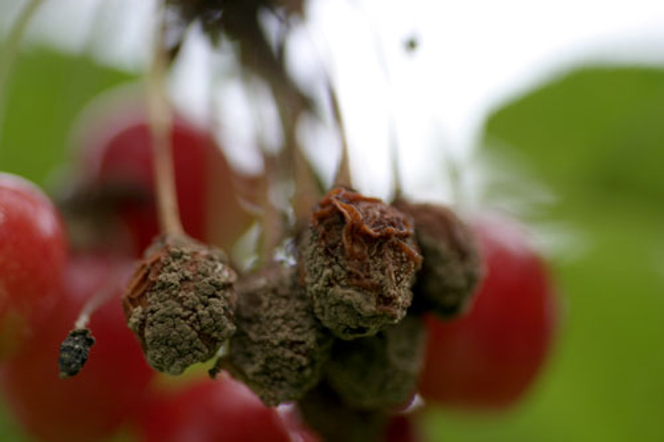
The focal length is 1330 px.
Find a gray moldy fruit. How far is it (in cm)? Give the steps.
Position in the image: (359, 263)
Edge pixels: (353, 191), (364, 335)
Size in the image = √((364 − 353)² + (335 − 191)²) = 144 px
Physical size ≈ 1.3 cm
Depth = focal length × physical size / size in the image = 1330 × 1.3 / 144 = 12.0 cm
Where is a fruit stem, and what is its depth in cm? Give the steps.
Position in the image: (161, 134)
Edge pixels: (161, 9), (169, 232)
Size in the image = √((169 − 161)² + (232 − 9)²) = 223 px
Physical size ≈ 2.6 cm
Depth = focal length × physical size / size in the image = 1330 × 2.6 / 223 = 15.5 cm
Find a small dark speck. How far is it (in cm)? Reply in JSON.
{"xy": [75, 352], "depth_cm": 12.0}
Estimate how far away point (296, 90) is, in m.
0.164
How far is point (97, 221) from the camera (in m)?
0.195
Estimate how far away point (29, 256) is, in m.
0.141
